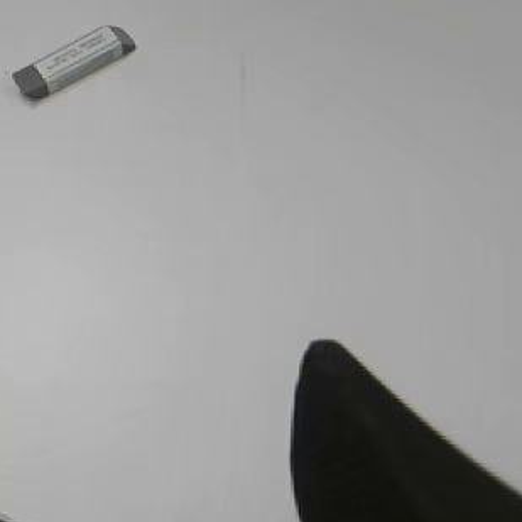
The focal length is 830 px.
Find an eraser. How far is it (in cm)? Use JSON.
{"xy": [105, 44], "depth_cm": 41.3}
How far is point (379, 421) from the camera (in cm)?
9.4
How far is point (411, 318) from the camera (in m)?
0.35
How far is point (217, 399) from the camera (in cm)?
33.8
